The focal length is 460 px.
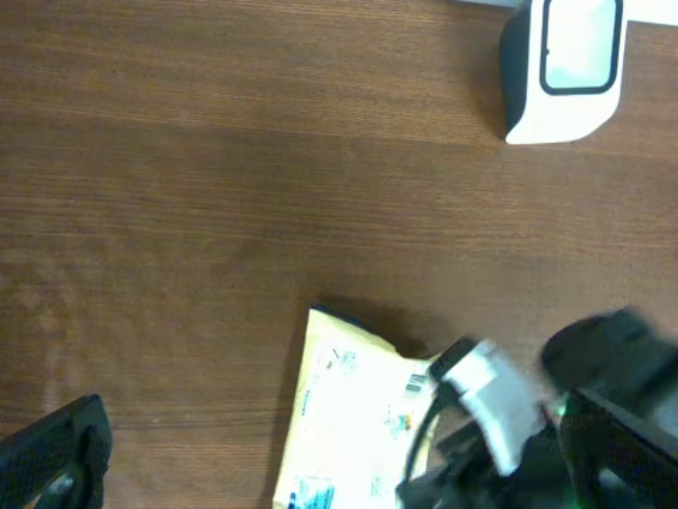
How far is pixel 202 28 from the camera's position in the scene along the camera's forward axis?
424mm

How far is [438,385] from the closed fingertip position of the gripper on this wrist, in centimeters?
22.7

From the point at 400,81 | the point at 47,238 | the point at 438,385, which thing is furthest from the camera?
the point at 400,81

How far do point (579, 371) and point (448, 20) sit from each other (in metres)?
0.37

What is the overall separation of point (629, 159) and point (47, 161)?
556mm

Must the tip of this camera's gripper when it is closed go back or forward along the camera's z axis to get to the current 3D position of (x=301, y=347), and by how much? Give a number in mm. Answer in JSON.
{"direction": "forward", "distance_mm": 315}

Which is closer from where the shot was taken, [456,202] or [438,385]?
[438,385]

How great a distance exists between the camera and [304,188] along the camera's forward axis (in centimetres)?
42.3

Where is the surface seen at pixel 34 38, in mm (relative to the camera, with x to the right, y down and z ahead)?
(-271, -192, 405)

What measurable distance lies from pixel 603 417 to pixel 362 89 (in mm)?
403

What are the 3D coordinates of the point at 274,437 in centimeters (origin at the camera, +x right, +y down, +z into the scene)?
(-5.6, 16.0, 40.1)

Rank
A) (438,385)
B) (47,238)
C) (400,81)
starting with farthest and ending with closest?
(400,81), (47,238), (438,385)

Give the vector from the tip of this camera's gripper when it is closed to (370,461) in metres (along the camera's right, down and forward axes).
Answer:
(0.029, 0.149, 0.309)

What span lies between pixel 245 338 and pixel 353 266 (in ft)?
0.38

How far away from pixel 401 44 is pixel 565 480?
0.39m

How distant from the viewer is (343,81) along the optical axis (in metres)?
0.44

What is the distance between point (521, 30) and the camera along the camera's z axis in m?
0.40

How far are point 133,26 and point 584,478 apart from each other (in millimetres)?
477

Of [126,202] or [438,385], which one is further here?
[126,202]

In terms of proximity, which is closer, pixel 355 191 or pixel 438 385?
pixel 438 385

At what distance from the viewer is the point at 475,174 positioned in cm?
44.4

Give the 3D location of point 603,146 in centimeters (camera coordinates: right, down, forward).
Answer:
(27.0, -11.0, 46.3)

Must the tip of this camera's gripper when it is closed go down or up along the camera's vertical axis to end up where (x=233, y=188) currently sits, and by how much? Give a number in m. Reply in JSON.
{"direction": "up", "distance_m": 0.093}

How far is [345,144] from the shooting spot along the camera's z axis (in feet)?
1.41

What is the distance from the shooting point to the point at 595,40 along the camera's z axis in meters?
0.39

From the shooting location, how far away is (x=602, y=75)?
39.2 cm

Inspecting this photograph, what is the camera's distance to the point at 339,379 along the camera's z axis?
40.3 cm
